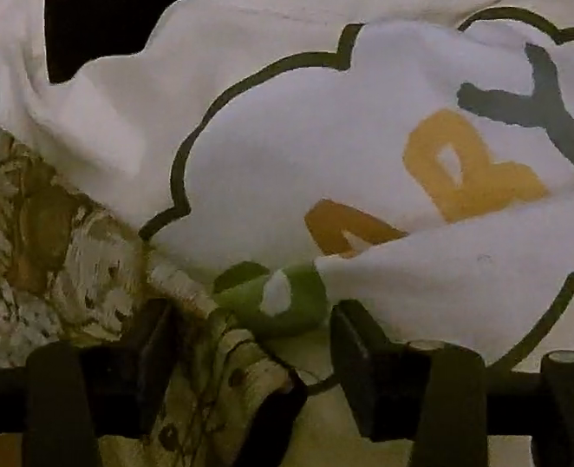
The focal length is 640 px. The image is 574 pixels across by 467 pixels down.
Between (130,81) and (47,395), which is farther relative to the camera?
(130,81)

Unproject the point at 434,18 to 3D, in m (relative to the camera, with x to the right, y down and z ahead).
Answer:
(0.043, -0.061, 0.176)

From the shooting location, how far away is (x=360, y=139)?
169 millimetres

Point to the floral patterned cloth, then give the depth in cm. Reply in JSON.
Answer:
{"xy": [23, 200], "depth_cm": 19.8}

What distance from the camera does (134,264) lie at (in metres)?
0.171

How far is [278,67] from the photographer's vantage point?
17.0cm

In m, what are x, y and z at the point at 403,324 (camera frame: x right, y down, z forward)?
(0.029, 0.023, 0.161)

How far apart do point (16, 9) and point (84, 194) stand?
140 mm

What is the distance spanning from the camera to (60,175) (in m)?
0.195

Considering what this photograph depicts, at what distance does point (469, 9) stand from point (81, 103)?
13.0 cm

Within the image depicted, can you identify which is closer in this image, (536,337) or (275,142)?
(536,337)

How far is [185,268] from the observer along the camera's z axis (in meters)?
0.178

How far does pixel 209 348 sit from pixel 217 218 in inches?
1.82

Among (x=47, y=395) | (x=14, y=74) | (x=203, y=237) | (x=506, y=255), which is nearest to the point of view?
(x=47, y=395)

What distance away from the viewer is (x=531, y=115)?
0.517ft

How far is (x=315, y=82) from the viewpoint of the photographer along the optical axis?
167 mm

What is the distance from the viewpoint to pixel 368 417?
0.103 metres
